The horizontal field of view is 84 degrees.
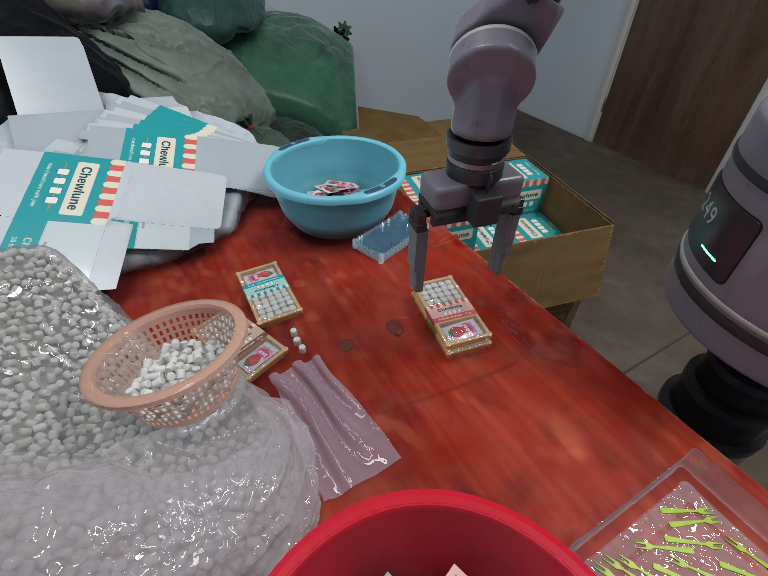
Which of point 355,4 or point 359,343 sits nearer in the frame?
point 359,343

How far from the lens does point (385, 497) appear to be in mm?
355

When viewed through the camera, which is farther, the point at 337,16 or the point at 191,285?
the point at 337,16

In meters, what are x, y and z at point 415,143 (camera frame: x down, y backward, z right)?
(-0.533, -1.586, 0.116)

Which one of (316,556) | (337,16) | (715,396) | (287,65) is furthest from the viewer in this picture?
(337,16)

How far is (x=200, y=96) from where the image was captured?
116.2cm

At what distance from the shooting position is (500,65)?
1.245ft

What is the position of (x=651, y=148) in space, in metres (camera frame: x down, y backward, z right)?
(-0.848, -2.612, 1.626)

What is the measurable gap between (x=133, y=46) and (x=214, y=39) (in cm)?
53.4

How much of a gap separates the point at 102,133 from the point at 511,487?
937 mm

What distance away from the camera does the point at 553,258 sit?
118.7 cm

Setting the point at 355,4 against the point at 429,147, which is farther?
the point at 355,4

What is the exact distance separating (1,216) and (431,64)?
9.074ft

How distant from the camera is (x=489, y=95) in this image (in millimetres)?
402

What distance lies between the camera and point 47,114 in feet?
2.748

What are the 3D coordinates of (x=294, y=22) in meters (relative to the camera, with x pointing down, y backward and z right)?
(-1.221, -1.976, -0.412)

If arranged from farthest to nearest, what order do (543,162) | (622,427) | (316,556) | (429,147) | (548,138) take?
(548,138) > (543,162) > (429,147) > (622,427) > (316,556)

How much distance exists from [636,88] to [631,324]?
1.716 m

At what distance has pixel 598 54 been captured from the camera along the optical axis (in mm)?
2703

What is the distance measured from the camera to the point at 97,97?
0.889m

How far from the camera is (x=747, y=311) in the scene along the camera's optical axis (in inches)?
19.82

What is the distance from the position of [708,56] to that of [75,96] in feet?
9.110

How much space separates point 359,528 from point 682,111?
2.906 metres
